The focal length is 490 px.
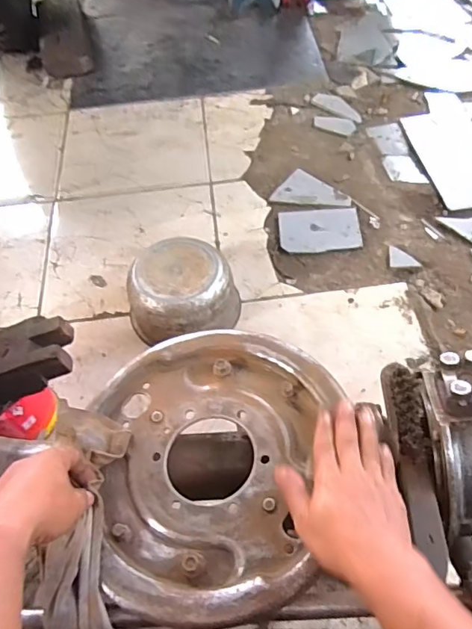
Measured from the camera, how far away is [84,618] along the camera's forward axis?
414 millimetres

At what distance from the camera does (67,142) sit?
145.2 cm

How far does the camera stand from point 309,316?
1.030m

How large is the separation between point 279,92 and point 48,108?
68.6cm

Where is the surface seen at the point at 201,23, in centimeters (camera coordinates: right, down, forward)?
(-11.3, -97.5, 179.2)

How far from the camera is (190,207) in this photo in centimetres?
125.7

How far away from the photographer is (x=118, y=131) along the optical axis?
1.468 meters

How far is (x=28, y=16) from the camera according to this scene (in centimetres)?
176.3

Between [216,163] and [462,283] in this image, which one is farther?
[216,163]

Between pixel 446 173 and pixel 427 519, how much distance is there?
105.8cm

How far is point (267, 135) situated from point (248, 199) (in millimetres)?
267

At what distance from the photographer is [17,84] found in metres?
1.653

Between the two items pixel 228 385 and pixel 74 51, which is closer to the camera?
pixel 228 385

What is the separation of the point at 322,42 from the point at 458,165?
67.0 centimetres

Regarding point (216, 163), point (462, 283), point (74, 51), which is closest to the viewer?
point (462, 283)

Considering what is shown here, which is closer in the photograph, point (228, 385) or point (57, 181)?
point (228, 385)

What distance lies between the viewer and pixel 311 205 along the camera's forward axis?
1241mm

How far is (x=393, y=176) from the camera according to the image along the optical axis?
1.283 meters

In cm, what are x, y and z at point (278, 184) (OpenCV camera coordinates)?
(11.0, -32.7, 129.4)

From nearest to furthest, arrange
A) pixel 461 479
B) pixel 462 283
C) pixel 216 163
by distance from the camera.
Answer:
pixel 461 479, pixel 462 283, pixel 216 163

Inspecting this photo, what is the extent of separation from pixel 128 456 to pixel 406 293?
75.0 cm

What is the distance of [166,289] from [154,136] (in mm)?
666

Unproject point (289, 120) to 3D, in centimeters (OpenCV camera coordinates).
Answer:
(15.4, -54.2, 145.7)
